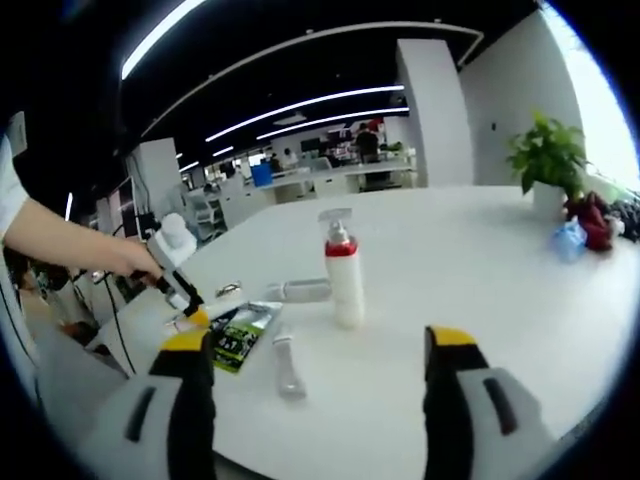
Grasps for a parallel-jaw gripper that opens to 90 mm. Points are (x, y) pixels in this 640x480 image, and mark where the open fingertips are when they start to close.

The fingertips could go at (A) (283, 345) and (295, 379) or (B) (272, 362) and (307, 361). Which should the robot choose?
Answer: B

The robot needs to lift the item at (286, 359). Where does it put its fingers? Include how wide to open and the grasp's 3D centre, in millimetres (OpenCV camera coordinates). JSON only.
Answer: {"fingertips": [[273, 372], [307, 364]], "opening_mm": 44, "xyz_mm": [-34, 163, 225]}

